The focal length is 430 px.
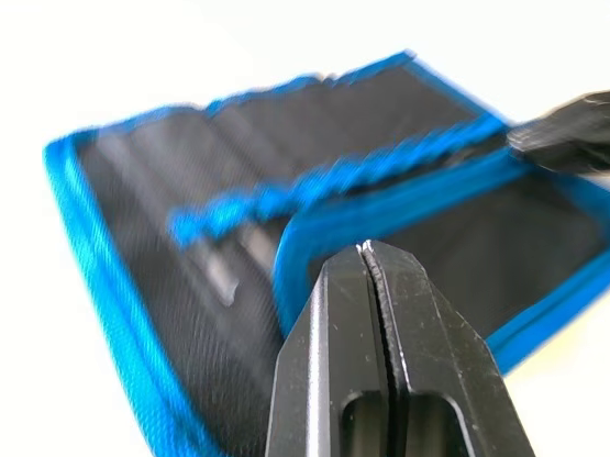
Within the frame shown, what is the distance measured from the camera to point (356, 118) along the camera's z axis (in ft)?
0.65

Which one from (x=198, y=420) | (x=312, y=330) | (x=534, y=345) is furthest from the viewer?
(x=534, y=345)

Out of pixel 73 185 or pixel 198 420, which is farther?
pixel 73 185

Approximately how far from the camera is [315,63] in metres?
0.24

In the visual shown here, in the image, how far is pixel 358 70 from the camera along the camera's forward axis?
239 millimetres

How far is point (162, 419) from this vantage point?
0.10 metres

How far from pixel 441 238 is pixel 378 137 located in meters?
0.06

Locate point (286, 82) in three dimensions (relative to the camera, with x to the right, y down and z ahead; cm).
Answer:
(-0.9, -7.3, 21.6)

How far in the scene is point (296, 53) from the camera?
24.6cm

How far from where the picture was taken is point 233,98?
0.650 ft

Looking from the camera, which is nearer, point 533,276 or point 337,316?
point 337,316

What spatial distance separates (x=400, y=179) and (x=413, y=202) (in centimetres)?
1.3

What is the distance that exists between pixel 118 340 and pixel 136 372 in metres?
0.01

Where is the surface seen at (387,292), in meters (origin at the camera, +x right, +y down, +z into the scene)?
(0.014, 0.011, 0.072)

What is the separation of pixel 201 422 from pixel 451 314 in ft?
0.20

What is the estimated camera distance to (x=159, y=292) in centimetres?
12.3

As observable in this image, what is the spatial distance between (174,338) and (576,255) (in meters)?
0.14

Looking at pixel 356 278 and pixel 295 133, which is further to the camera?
pixel 295 133

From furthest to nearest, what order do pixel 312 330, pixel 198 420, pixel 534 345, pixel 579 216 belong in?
pixel 579 216 → pixel 534 345 → pixel 198 420 → pixel 312 330

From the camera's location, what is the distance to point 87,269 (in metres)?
0.12

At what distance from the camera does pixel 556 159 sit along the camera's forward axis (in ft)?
0.53

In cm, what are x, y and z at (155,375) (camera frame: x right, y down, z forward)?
(-3.6, 3.5, 10.6)

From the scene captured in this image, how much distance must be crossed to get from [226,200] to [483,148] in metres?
0.12
